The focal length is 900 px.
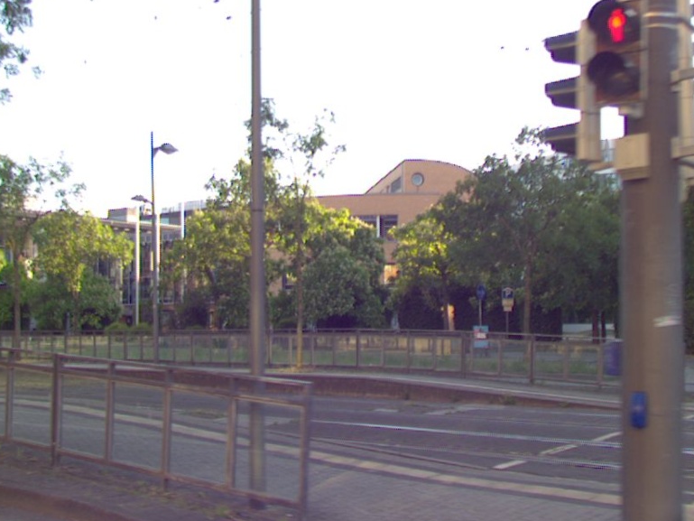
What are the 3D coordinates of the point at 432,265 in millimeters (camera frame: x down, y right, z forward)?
(275, 4258, 45453)

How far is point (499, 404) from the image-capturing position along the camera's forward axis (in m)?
15.4

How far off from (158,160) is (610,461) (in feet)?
62.4

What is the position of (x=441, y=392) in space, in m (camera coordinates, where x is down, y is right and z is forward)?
(2.30, 1.69, 16.11)

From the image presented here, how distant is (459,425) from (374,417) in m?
1.87

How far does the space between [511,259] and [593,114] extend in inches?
1138

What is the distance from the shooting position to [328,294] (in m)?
46.9

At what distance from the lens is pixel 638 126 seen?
5.00 m

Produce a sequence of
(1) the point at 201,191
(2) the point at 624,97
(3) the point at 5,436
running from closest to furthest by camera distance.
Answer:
(2) the point at 624,97, (3) the point at 5,436, (1) the point at 201,191

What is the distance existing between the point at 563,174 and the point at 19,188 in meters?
17.8

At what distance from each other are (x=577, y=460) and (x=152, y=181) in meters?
18.2

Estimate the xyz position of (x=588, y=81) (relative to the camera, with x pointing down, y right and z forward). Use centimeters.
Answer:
(-101, 140, 535)

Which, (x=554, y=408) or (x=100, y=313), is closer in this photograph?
(x=554, y=408)

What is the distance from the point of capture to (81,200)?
27944mm

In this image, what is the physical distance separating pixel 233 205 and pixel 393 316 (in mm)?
12649

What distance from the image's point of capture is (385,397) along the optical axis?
16.8m

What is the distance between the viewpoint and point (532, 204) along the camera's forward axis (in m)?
29.4

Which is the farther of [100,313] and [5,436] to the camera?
[100,313]

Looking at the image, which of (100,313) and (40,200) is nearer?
(40,200)

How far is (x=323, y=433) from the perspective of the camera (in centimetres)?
1156

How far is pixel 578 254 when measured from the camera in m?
28.8

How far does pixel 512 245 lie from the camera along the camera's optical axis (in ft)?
103

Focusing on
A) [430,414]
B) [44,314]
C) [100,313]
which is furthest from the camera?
[44,314]
